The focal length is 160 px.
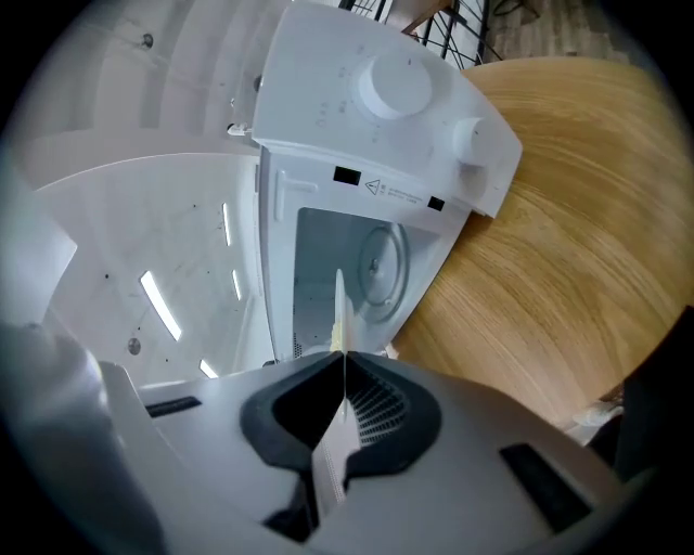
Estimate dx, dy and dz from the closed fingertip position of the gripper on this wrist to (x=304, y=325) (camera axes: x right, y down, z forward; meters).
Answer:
(-0.097, 0.071, 0.267)

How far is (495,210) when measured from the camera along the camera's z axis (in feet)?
0.488

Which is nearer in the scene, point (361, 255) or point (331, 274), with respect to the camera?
point (361, 255)

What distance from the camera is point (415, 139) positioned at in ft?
0.298

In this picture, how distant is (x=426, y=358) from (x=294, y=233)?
299 mm

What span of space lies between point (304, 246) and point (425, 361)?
38.9 centimetres

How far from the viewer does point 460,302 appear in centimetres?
21.5

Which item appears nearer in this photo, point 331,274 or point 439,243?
point 439,243

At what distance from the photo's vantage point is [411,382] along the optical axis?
0.219ft

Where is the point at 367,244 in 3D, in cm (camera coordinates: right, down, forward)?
(4.7, -7.3, 40.1)

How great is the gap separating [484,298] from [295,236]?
24.1cm

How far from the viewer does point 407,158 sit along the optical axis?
101 millimetres

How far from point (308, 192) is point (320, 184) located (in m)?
0.012

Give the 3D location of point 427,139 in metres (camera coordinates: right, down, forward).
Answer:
(0.057, -0.096, 0.091)

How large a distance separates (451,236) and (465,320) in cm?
12.2

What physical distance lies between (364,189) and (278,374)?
151 millimetres

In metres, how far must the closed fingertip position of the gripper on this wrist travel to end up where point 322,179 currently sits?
0.132

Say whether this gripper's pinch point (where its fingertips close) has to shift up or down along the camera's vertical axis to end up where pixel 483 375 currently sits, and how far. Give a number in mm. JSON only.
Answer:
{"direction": "down", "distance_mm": 86}

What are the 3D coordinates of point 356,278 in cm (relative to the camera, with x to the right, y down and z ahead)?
(2.3, 1.2, 45.4)

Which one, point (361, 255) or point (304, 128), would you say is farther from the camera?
point (361, 255)

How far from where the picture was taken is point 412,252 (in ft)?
0.812

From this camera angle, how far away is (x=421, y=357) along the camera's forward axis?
0.278 metres

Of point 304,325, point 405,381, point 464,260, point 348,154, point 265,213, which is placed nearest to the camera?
point 405,381

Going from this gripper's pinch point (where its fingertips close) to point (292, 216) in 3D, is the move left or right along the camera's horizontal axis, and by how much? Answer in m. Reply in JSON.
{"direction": "left", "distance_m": 0.042}

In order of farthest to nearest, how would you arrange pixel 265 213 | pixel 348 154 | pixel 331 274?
pixel 331 274 > pixel 265 213 > pixel 348 154

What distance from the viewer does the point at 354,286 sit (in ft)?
1.498

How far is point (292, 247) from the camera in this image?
153mm
